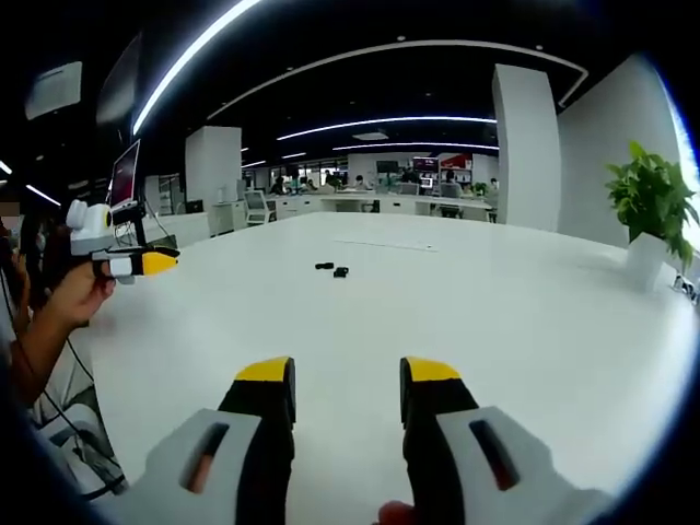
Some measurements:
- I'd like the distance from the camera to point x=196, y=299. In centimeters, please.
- 29.0 cm
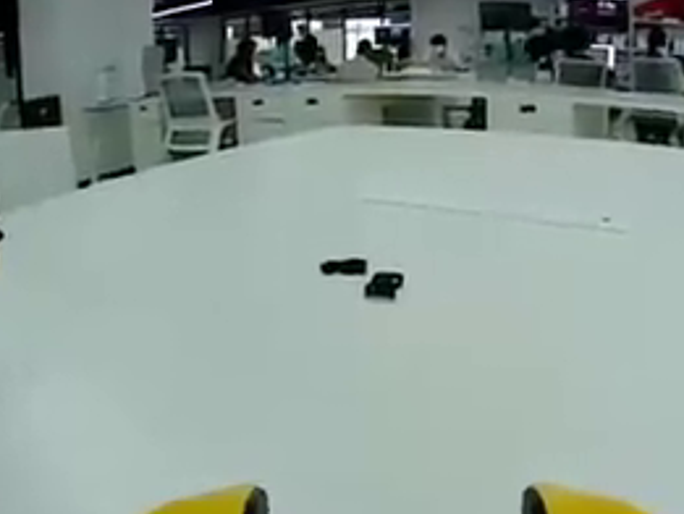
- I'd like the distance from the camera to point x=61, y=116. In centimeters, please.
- 419.9 cm
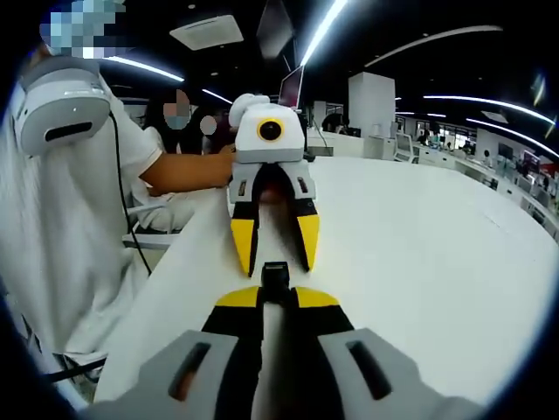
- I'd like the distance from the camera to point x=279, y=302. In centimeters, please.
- 12.3 cm
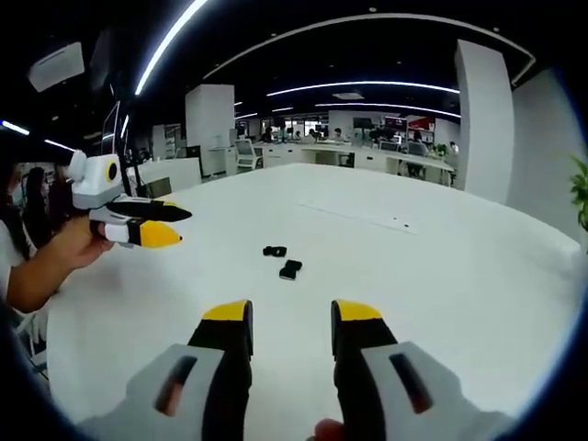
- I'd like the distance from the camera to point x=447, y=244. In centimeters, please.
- 26.2 cm
